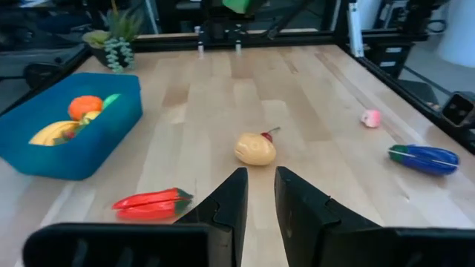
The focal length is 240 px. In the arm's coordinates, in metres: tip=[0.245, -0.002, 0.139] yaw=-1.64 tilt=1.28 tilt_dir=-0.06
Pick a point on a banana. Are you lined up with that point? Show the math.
Banana: at (50, 133)
Going straight down, the gripper lands: below the image
Offset right in the image ≈ -0.280 m
Offset up in the image ≈ 0.194 m
Image right, in the arm's axes = (cos(yaw), sin(yaw)) = (cos(-1.64), sin(-1.64)) = (-0.069, -0.998)
Image up, in the arm's axes = (-sin(yaw), cos(yaw)) = (0.998, -0.069)
Move = offset right × image right + offset up × image up = -0.280 × (-0.069, -0.998) + 0.194 × (0.998, -0.069) = (0.213, 0.266) m
New position = tip + move = (0.245, -0.002) + (0.213, 0.266) = (0.458, 0.264) m
Distance to move = √(0.213² + 0.266²) = 0.341 m
Lined up (within 0.02 m)? 0.341 ≥ 0.02, so no
